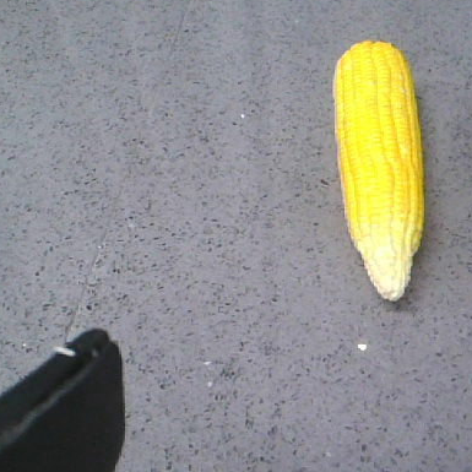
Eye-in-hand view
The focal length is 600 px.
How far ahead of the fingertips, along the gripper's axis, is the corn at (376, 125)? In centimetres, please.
23.6 cm
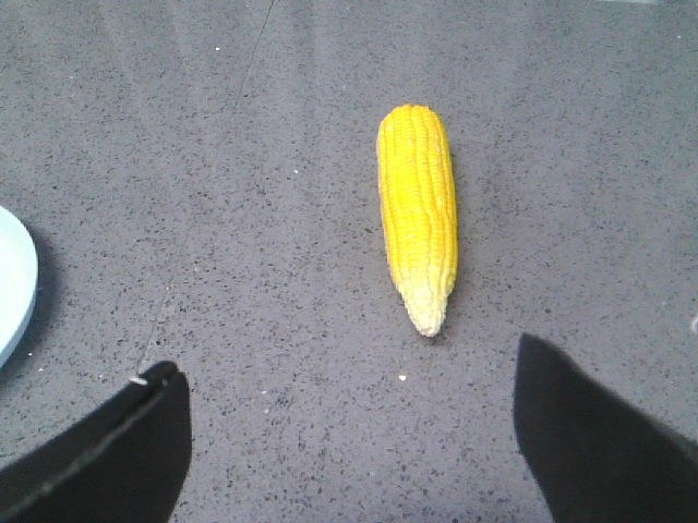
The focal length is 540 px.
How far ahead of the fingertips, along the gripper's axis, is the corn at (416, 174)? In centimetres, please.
23.9 cm
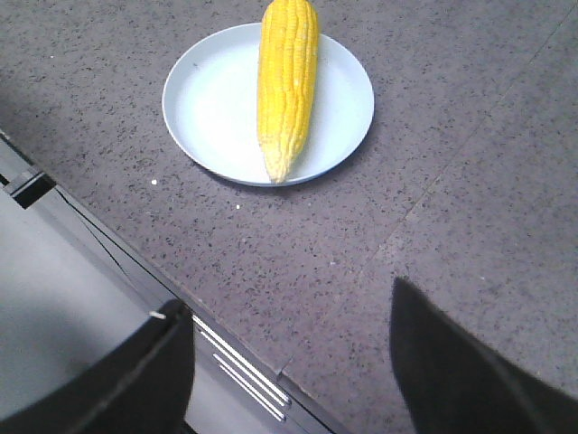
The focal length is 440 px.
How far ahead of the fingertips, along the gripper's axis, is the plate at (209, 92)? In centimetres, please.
31.8 cm
